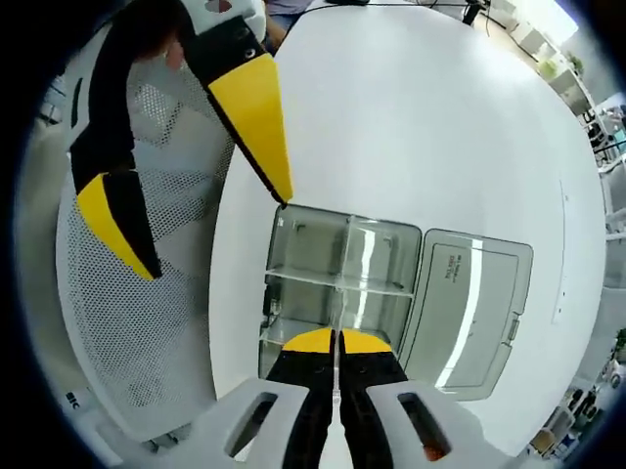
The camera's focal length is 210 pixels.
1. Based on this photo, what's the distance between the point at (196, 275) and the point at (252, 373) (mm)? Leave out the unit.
136
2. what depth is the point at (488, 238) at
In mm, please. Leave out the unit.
141
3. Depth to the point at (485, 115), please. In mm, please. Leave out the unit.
206
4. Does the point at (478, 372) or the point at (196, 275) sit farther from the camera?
point at (196, 275)
